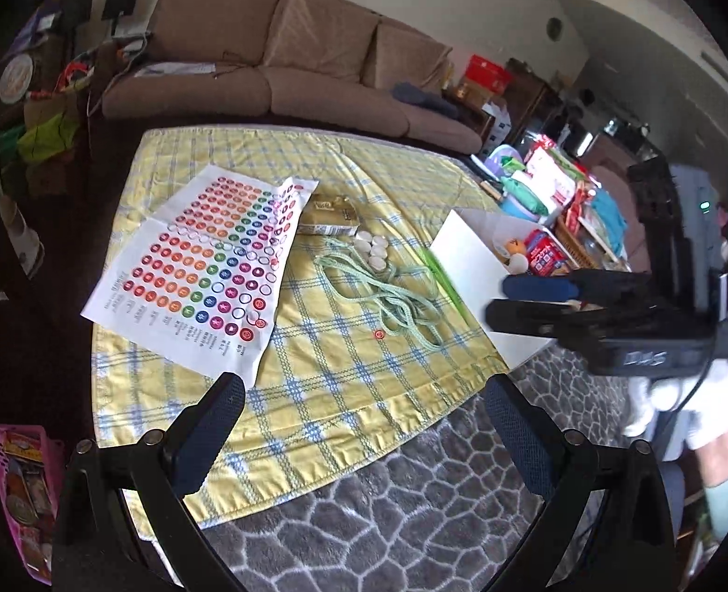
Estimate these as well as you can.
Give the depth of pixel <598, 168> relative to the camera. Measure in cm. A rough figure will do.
137 cm
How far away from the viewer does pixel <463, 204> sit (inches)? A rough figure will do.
22 in
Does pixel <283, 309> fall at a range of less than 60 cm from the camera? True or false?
true
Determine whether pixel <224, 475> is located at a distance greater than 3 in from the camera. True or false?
true
